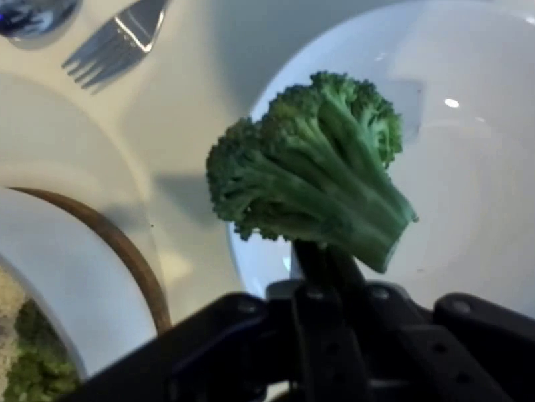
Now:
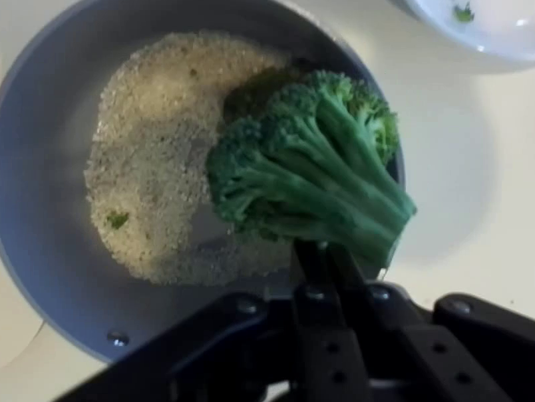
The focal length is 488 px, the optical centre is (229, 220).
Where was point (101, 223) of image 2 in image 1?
out of view
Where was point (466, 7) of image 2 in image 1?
hidden
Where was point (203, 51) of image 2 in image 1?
hidden
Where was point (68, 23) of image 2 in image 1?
out of view
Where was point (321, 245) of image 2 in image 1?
on the gripper
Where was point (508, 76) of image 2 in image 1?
hidden
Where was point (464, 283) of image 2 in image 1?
out of view
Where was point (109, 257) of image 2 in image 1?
out of view
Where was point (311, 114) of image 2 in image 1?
moved
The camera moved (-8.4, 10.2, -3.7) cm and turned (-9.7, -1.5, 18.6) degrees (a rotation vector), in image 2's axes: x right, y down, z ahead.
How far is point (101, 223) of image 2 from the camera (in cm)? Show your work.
Same point in image 1: out of view, so can't triangulate
Depth ≈ 33.3 cm
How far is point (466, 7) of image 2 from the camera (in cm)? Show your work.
Same point in image 1: hidden, so can't triangulate
Depth ≈ 29.6 cm
